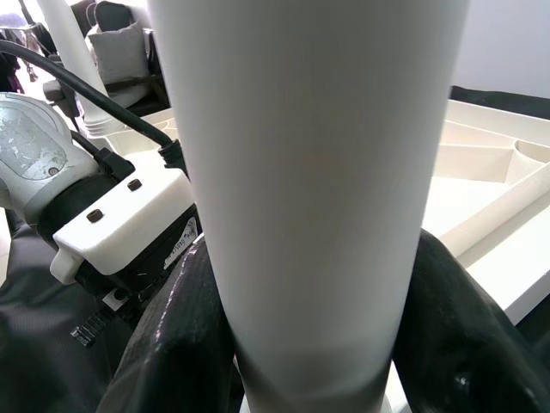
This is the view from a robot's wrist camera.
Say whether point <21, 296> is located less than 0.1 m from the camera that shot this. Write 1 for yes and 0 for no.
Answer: 0
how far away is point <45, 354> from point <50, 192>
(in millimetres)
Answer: 106 mm
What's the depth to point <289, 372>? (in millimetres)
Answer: 60 mm
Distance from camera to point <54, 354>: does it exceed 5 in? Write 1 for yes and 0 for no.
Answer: 1
